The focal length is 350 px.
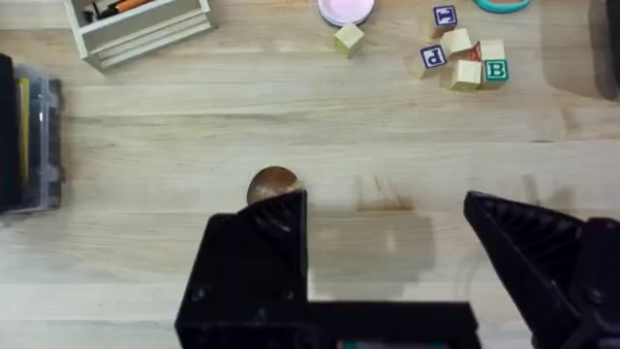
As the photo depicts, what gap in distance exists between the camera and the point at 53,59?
1.730ft

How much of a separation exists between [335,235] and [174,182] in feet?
0.756

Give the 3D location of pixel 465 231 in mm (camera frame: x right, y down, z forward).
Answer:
(205, 68, 456)

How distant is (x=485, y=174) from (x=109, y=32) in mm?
554

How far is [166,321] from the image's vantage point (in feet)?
1.487

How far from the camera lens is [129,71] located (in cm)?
51.9

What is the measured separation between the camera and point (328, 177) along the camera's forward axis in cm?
47.7

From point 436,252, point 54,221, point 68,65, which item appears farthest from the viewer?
point 68,65

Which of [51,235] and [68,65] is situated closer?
[51,235]

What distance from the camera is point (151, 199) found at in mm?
482

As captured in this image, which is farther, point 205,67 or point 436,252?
point 205,67

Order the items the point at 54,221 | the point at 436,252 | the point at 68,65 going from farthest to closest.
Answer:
the point at 68,65
the point at 54,221
the point at 436,252

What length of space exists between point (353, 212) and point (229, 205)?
0.167 metres

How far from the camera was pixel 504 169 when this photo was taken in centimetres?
46.9

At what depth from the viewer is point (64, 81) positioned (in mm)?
520

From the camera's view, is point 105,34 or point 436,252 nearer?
point 436,252

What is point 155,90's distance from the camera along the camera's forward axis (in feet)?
1.677

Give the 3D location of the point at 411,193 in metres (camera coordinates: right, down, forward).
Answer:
(0.138, 0.020, 0.468)

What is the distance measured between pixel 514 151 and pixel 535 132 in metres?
0.040

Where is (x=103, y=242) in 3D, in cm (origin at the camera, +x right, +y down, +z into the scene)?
(-27.5, 8.7, 47.5)

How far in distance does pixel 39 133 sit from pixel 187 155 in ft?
0.633

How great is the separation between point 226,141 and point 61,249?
0.264 metres

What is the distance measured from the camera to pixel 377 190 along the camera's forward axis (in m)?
0.471
